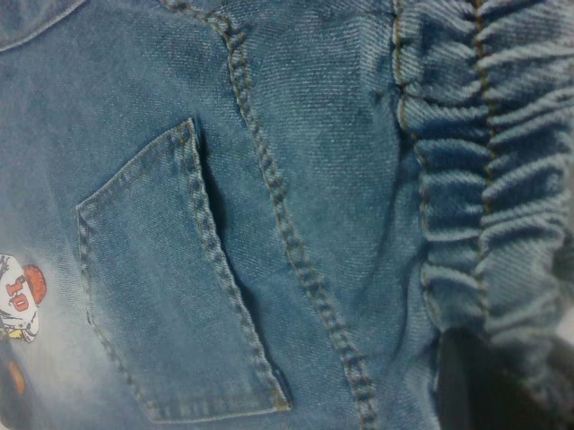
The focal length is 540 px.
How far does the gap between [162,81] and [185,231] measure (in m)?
0.058

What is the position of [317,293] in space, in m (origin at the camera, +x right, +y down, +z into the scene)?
(0.011, 0.022, 0.168)

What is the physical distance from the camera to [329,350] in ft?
0.579

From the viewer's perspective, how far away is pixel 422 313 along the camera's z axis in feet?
0.456

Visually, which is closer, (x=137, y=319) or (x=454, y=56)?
(x=454, y=56)

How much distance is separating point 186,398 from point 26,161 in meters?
0.159

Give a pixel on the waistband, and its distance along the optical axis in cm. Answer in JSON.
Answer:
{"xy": [484, 206], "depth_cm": 12.0}

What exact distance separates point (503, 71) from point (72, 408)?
32.3 centimetres

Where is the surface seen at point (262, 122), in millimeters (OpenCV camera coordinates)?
(-6, -29, 163)

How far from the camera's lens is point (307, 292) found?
0.172 meters

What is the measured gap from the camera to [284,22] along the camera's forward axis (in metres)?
0.151

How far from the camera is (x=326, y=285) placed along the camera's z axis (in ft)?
0.537

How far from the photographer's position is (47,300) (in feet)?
1.081

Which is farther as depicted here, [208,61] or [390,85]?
[208,61]

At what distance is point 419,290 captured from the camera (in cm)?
13.8

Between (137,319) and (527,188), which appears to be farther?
(137,319)

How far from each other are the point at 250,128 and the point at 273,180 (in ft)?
0.058

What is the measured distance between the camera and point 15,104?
0.972 feet
